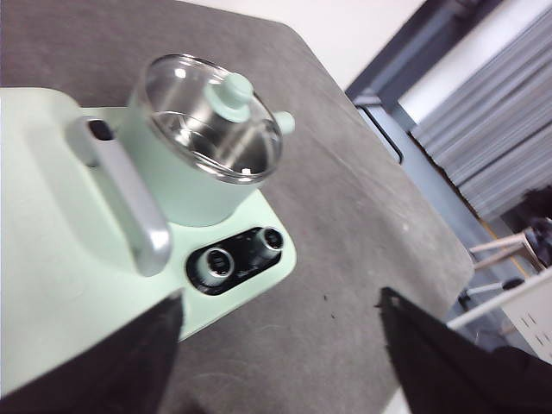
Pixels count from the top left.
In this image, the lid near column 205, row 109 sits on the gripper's left.
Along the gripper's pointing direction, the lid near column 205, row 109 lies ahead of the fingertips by 27.3 centimetres.
